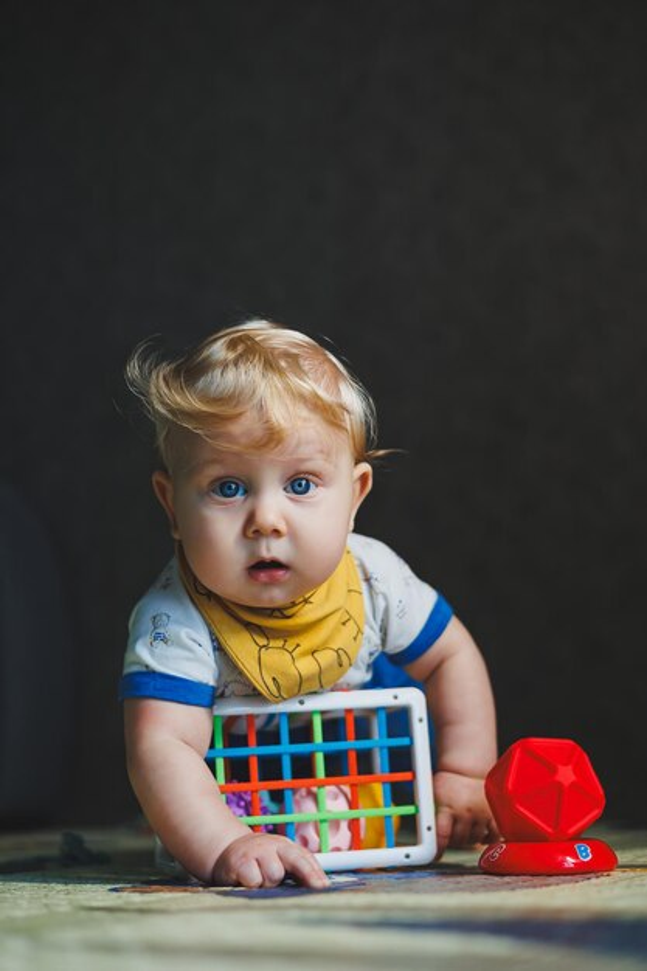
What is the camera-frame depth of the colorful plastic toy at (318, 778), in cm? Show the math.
Opposite edges: (213, 770), (432, 770)
True size parallel to the image plane ≈ 14.1 cm
Size in the image = 432 - 213 = 219 px
Focal length ≈ 2560 px
Distance = focal length * true size / size in the image = 2560 * 14.1 / 219 = 164.8 cm
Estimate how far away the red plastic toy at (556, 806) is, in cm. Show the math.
Opposite edges: (478, 861), (618, 861)
True size parallel to the image plane ≈ 8.5 cm
Size in the image = 618 - 478 = 140 px
Distance = focal length * true size / size in the image = 2560 * 8.5 / 140 = 155.4 cm
